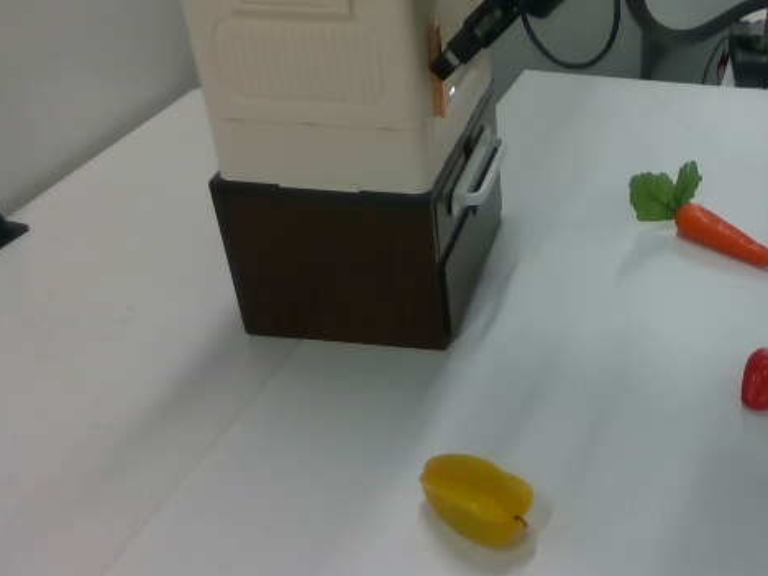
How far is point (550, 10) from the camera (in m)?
0.98
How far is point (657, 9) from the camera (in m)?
0.84
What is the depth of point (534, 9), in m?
0.97
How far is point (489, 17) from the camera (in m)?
0.97
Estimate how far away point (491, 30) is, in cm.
99.5
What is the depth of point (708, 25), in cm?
84.5
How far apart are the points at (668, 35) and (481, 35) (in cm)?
20.1
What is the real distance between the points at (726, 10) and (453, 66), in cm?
32.4
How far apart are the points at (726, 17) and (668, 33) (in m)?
0.05
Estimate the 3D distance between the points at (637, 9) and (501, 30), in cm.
19.3
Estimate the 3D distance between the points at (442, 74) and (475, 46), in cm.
8.1
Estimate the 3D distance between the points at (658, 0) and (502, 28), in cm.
21.8
